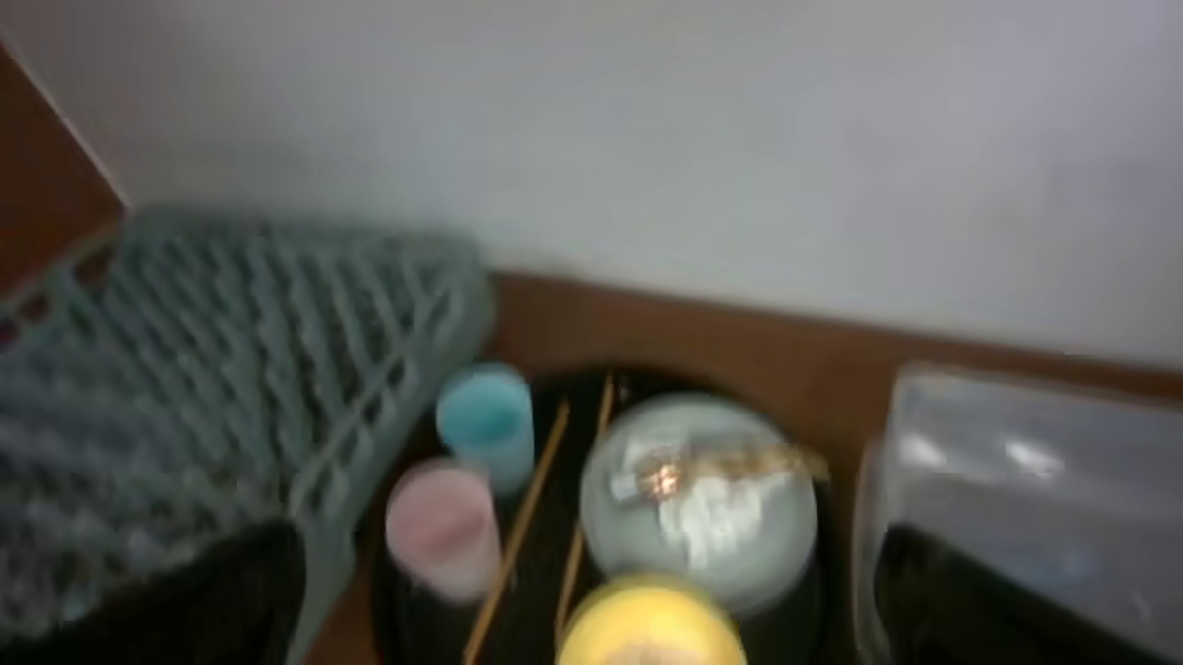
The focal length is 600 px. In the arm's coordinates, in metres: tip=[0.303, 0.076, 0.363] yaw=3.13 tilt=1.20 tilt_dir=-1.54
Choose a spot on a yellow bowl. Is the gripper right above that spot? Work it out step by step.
Yellow bowl: pixel (647, 619)
Where the gripper would land: below the picture
Error right in the picture ≈ 0.006 m
Error up in the picture ≈ 0.106 m
Picture right, in the arm's axes = (cos(yaw), sin(yaw)) = (cos(3.13), sin(3.13)) = (-1.000, 0.012)
Picture up, in the arm's axes = (-sin(yaw), cos(yaw)) = (-0.012, -1.000)
Move = error right × picture right + error up × picture up = 0.006 × (-1.000, 0.012) + 0.106 × (-0.012, -1.000) = (-0.007, -0.106) m
Target = tip + move = (0.303, 0.076) + (-0.007, -0.106) = (0.296, -0.030) m
Distance to move = √((-0.007)² + (-0.106)²) = 0.106 m
Lined up (within 0.02 m)? 0.106 ≥ 0.02, so no
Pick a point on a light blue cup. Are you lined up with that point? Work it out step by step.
Light blue cup: pixel (483, 409)
Where the gripper would land: below the picture
Error right in the picture ≈ -0.122 m
Error up in the picture ≈ 0.267 m
Picture right, in the arm's axes = (cos(yaw), sin(yaw)) = (cos(3.13), sin(3.13)) = (-1.000, 0.012)
Picture up, in the arm's axes = (-sin(yaw), cos(yaw)) = (-0.012, -1.000)
Move = error right × picture right + error up × picture up = -0.122 × (-1.000, 0.012) + 0.267 × (-0.012, -1.000) = (0.119, -0.268) m
Target = tip + move = (0.303, 0.076) + (0.119, -0.268) = (0.422, -0.192) m
Distance to move = √(0.119² + (-0.268)²) = 0.293 m
Lined up (within 0.02 m)? 0.293 ≥ 0.02, so no
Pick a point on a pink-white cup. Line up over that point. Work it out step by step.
Pink-white cup: pixel (440, 519)
Where the gripper would land: below the picture
Error right in the picture ≈ -0.142 m
Error up in the picture ≈ 0.166 m
Picture right, in the arm's axes = (cos(yaw), sin(yaw)) = (cos(3.13), sin(3.13)) = (-1.000, 0.012)
Picture up, in the arm's axes = (-sin(yaw), cos(yaw)) = (-0.012, -1.000)
Move = error right × picture right + error up × picture up = -0.142 × (-1.000, 0.012) + 0.166 × (-0.012, -1.000) = (0.140, -0.168) m
Target = tip + move = (0.303, 0.076) + (0.140, -0.168) = (0.443, -0.092) m
Distance to move = √(0.140² + (-0.168)²) = 0.219 m
Already lined up (within 0.02 m)? 0.219 ≥ 0.02, so no
